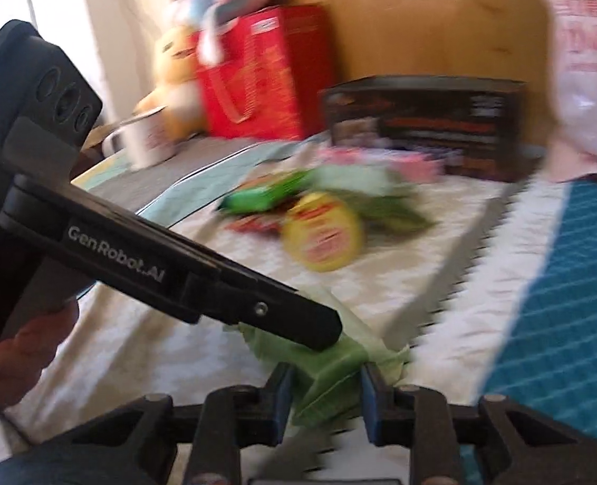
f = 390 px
(1) I need to know: is pixel (x=304, y=157) nearer the camera than pixel (x=38, y=206) is?
[1] No
[2] Yes
Solution: 1
(2) I need to know: is pixel (x=302, y=105) nearer the camera than pixel (x=536, y=56) is?
[1] Yes
[2] No
Solution: 2
(3) I need to know: is pixel (x=477, y=242) nearer the camera than pixel (x=512, y=68) is?
[1] No
[2] Yes
Solution: 2
